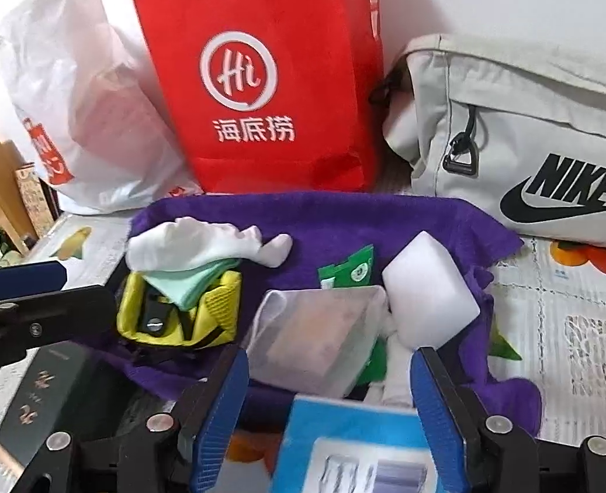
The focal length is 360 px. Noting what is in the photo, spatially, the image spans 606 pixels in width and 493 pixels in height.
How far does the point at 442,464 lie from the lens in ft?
0.241

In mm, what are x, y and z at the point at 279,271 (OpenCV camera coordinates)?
(-22, 22, 329)

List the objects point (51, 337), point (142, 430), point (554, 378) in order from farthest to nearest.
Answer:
point (554, 378) → point (51, 337) → point (142, 430)

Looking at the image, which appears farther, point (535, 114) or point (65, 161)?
point (65, 161)

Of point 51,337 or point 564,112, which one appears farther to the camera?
point 564,112

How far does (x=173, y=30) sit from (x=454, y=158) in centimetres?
30.6

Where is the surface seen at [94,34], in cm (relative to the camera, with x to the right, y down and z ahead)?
(-24.1, -24.1, 30.7)

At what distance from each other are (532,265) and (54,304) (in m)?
0.352

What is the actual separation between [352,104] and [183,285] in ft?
0.705

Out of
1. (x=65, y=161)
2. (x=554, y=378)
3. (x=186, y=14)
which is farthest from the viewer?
(x=65, y=161)

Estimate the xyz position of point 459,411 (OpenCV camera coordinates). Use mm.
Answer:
(38, 41, 77)

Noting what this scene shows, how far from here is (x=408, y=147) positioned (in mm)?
339

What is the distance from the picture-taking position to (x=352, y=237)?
341 millimetres

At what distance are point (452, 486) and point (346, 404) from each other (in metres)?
0.113

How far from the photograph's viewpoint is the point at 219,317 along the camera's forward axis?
27.3cm

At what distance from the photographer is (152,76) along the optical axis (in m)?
0.460

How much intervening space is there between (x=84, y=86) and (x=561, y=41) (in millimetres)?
543

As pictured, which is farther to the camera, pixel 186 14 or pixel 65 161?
pixel 65 161

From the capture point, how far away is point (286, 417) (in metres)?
0.206

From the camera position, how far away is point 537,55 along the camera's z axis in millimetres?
234

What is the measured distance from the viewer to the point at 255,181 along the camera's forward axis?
41.3cm

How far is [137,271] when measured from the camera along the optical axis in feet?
0.939

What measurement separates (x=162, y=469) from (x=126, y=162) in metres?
0.413
